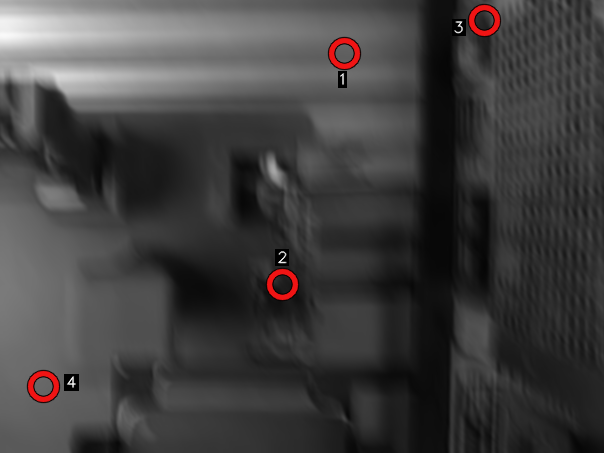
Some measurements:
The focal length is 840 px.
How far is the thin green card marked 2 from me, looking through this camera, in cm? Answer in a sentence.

The camera is 30.1 centimeters from the thin green card marked 2.

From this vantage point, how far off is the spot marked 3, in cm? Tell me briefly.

Somewhere near 32.6 centimeters.

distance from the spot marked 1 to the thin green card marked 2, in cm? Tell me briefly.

About 11.8 centimeters.

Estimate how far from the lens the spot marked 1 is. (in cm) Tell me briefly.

Close to 36.6 centimeters.

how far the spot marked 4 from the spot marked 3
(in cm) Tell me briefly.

Close to 23.0 centimeters.

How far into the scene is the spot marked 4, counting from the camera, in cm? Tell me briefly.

Close to 34.4 centimeters.

